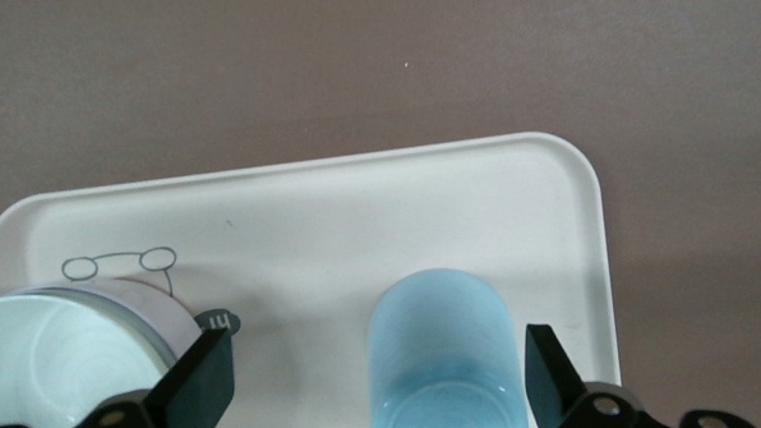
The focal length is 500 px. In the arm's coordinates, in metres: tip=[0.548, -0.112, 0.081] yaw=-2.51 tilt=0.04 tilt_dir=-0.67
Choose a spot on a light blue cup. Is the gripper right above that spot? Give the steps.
Light blue cup: at (446, 354)
Going straight down, the gripper lands at: (394, 262)
Gap right in the picture ≈ 0.022 m
Gap up in the picture ≈ -0.010 m
Picture right, in the arm's axes = (cos(yaw), sin(yaw)) = (cos(-2.51), sin(-2.51)) = (-0.807, -0.590)
Picture up, in the arm's axes = (-sin(yaw), cos(yaw)) = (0.590, -0.807)
Move = gap right * picture right + gap up * picture up = 0.022 * (-0.807, -0.590) + (-0.010) * (0.590, -0.807) = (-0.024, -0.005) m
New position = tip + move = (0.548, -0.112) + (-0.024, -0.005) = (0.524, -0.117) m
Distance to move = sqrt((-0.024)^2 + (-0.005)^2) = 0.025 m
Lined up (within 0.02 m)? 0.025 >= 0.02, so no
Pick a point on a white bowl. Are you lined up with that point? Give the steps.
White bowl: at (77, 354)
Going straight down, the gripper lands at: (394, 262)
Gap right in the picture ≈ -0.152 m
Gap up in the picture ≈ -0.037 m
Picture right, in the arm's axes = (cos(yaw), sin(yaw)) = (cos(-2.51), sin(-2.51)) = (-0.807, -0.590)
Picture up, in the arm's axes = (-sin(yaw), cos(yaw)) = (0.590, -0.807)
Move = gap right * picture right + gap up * picture up = -0.152 * (-0.807, -0.590) + (-0.037) * (0.590, -0.807) = (0.101, 0.120) m
New position = tip + move = (0.548, -0.112) + (0.101, 0.120) = (0.649, 0.008) m
Distance to move = sqrt(0.101^2 + 0.120^2) = 0.157 m
Lined up (within 0.02 m)? 0.157 >= 0.02, so no
